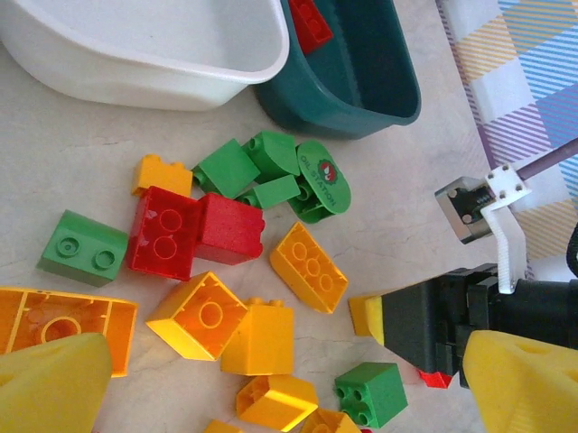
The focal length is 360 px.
- Where does the green brick seen at [85, 250] sit laterally compared with the fingertips?
[1] left: 9 cm
[2] right: 9 cm
- [1] left: 9 cm
- In the gripper's frame, what is the left/right and up/down move toward the white container seen at [187, 47]?
[1] left: 7 cm and up: 7 cm
[2] right: 7 cm and up: 7 cm
[3] right: 7 cm and down: 7 cm
[4] left: 7 cm and down: 7 cm
- [1] left: 7 cm and up: 7 cm
- Forward gap along the gripper's pointing direction between gripper tips and the green brick seen at [85, 250]?
[1] 7 cm
[2] 3 cm
[3] 4 cm
- [1] 7 cm
- find the forward offset of the large orange-yellow brick seen at [275, 401] from the fingertips along the gripper's pointing direction
[1] 3 cm
[2] 7 cm
[3] 14 cm
[4] 1 cm
- [2] 7 cm
- What's the approach distance from the fingertips to the white container seen at [187, 47]?
[1] 22 cm
[2] 15 cm
- [1] 22 cm
- how much to move the arm left or right and up or down so it lines up with the large orange-yellow brick seen at [275, 401]
[1] left: 1 cm and down: 11 cm
[2] left: 1 cm and up: 11 cm
- [1] left: 1 cm and down: 11 cm
